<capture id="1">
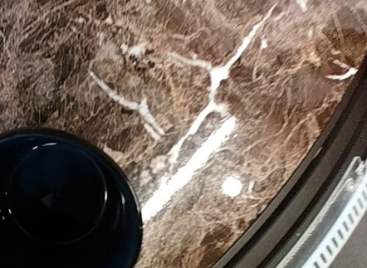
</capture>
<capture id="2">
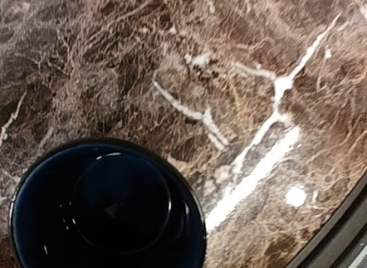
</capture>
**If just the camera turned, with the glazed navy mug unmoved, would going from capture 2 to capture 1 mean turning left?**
no

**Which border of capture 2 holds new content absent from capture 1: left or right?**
left

